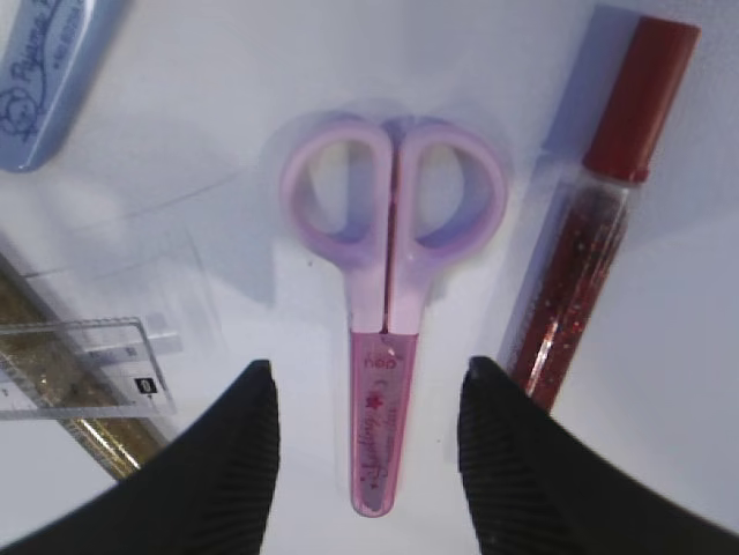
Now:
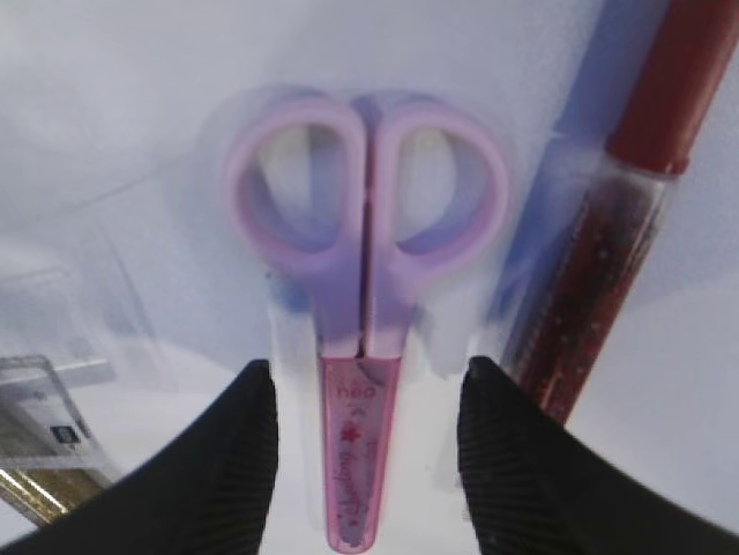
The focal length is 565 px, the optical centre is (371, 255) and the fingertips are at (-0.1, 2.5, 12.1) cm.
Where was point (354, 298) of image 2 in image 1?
[380, 283]
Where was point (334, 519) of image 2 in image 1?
[357, 482]
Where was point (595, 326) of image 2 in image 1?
[577, 307]
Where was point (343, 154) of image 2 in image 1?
[374, 165]
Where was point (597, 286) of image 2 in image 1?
[577, 273]
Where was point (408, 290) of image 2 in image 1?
[424, 277]
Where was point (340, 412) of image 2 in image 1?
[365, 381]
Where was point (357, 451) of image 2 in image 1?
[379, 418]
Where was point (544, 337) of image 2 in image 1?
[536, 317]
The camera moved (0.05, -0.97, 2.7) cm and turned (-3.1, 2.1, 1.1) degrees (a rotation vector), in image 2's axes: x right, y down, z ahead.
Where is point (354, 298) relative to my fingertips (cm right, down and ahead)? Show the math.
Match in image 1: (380, 283)
Lens distortion: small
With the camera's turn undone = (380, 283) rotated by (3.1, -2.1, -1.1) degrees = (360, 252)
Parallax in y = 252 - 298 = -46 px
Pixels from centre = 252 - 255 = -3 px
Depth = (focal length × move down - pixels from centre × move ahead) / parallax = (565 × (-0.97) - (-3) × 2.7) / (-46) = (-548.05 - (-8.1)) / (-46) = -539.95 / (-46) = 11.7 cm
Right of the camera = (x - centre x) × depth / focal length = (354 - 371) × 11.7 / 565 = -0.4 cm
Down from the camera = (y - centre y) × depth / focal length = (298 - 255) × 11.7 / 565 = 0.9 cm
Offset = (right, down, depth) - fingertips = (-0.4, 0.9, 11.7) - (-0.1, 2.5, 12.1) = (-0.3, -1.6, -0.4) cm
Is that point where the fingertips would close? maybe
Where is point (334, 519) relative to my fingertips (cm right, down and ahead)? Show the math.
Match in image 1: (357, 482)
Lens distortion: small
With the camera's turn undone = (357, 482) rotated by (3.1, -2.1, -1.1) degrees = (341, 448)
Parallax in y = 448 - 519 = -71 px
Pixels from centre = 448 - 255 = 193 px
Depth = (focal length × move down - pixels from centre × move ahead) / parallax = (565 × (-0.97) - 193 × 2.7) / (-71) = (-548.05 - 521.1) / (-71) = -1069.15 / (-71) = 15.1 cm
Right of the camera = (x - centre x) × depth / focal length = (334 - 371) × 15.1 / 565 = -1.0 cm
Down from the camera = (y - centre y) × depth / focal length = (519 - 255) × 15.1 / 565 = 7.1 cm
Offset = (right, down, depth) - fingertips = (-1.0, 7.1, 15.1) - (-0.1, 2.5, 12.1) = (-0.9, 4.6, 3.0) cm
Is that point where the fingertips would close? no
